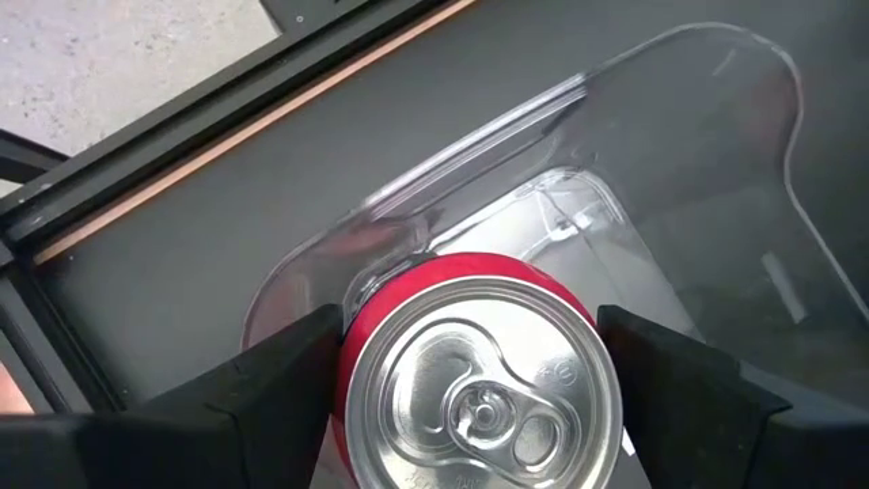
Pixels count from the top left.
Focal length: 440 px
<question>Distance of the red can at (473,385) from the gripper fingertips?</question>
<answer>The Euclidean distance from the gripper fingertips to the red can at (473,385) is 2.8 cm.</answer>
